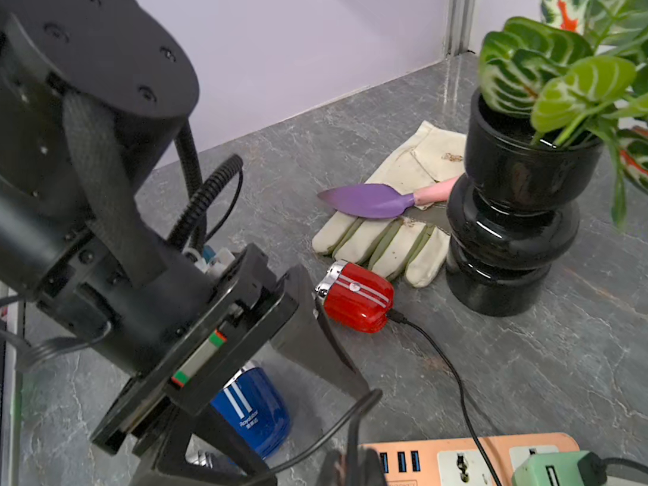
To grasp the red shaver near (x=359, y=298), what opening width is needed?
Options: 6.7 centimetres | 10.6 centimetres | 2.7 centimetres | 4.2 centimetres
6.7 centimetres
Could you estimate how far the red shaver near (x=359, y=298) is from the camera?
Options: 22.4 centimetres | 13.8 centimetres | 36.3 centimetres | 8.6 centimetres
36.3 centimetres
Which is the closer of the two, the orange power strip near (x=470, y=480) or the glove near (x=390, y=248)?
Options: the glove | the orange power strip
the orange power strip
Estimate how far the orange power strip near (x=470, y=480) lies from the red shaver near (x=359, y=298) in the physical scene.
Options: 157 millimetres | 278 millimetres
157 millimetres
